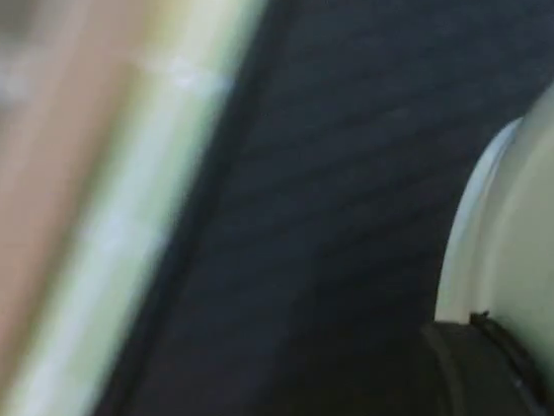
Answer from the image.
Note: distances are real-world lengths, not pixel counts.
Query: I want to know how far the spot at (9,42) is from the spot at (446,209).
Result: Somewhere around 12.8 cm.
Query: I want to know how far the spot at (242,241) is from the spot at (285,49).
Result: Somewhere around 5.3 cm.
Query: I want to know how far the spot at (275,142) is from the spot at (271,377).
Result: Somewhere around 6.2 cm.
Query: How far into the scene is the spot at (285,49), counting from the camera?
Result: I'd say 24.8 cm.
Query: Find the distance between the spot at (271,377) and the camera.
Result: About 24.5 cm.
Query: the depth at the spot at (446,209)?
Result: About 26.2 cm from the camera.
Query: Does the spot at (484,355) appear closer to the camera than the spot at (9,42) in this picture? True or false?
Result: true
